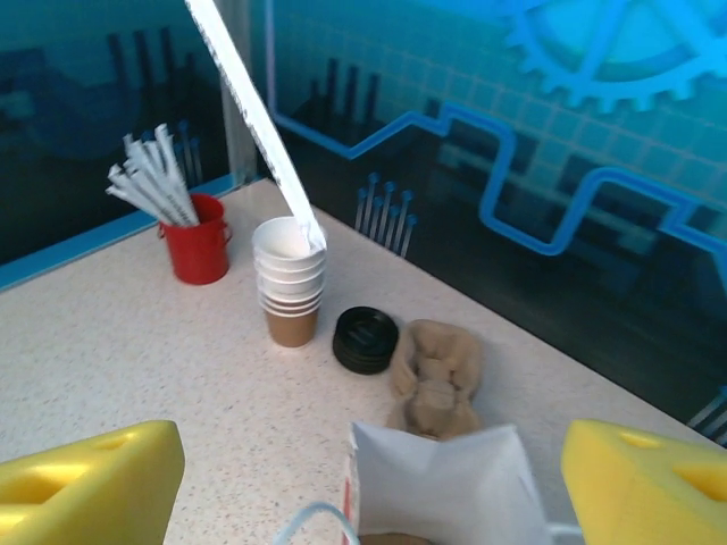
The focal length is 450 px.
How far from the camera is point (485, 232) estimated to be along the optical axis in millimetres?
685

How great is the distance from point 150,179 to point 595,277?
0.642m

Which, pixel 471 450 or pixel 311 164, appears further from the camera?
pixel 311 164

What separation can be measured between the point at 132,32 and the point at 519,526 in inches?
32.59

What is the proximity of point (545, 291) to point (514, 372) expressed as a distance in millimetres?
131

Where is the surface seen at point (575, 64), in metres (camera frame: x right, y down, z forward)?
(0.242, -0.245, 0.507)

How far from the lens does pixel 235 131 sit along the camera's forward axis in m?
0.922

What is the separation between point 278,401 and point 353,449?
12.99 inches

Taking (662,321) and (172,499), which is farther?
(662,321)

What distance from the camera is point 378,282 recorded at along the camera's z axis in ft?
2.519

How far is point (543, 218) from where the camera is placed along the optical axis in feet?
2.022

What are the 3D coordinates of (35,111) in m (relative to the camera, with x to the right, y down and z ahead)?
(-0.486, -0.244, 0.649)

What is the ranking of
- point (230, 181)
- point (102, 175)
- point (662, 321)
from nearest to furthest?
point (662, 321)
point (102, 175)
point (230, 181)

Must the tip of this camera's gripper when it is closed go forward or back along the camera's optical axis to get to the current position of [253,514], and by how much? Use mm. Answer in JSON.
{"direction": "forward", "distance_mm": 380}

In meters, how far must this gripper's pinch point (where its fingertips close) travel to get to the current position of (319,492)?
0.458

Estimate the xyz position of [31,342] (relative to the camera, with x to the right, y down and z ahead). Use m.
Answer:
(-0.456, 0.089, 0.600)

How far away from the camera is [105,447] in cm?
7.7

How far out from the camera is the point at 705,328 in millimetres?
545

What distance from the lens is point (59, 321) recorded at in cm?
63.1

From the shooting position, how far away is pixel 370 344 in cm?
60.4

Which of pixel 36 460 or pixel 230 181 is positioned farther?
pixel 230 181

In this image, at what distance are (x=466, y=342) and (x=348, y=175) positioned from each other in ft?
1.302

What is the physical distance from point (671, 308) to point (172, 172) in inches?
27.98

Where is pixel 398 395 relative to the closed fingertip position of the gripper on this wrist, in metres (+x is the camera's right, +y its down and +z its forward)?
(0.039, 0.110, 0.449)

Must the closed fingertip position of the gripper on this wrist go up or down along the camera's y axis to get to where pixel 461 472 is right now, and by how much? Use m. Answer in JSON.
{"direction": "down", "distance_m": 0.098}

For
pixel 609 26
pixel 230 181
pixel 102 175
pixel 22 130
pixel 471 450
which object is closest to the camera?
pixel 471 450

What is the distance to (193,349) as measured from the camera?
623 mm
